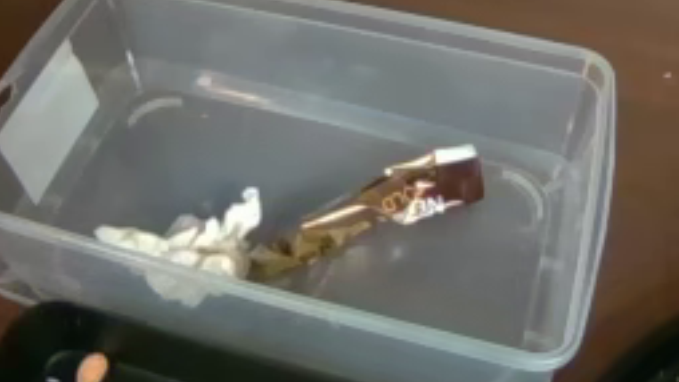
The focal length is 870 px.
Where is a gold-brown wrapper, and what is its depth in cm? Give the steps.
Location: (426, 185)
Edge pixels: (253, 251), (480, 166)
Apparent size = √((480 − 253)² + (251 − 166)²) = 242 px
True size ≈ 13.9 cm
Distance = focal length × true size / apparent size = 870 × 13.9 / 242 = 50.0 cm
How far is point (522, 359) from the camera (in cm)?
35.8
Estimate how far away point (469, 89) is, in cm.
51.4
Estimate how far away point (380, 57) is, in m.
0.52
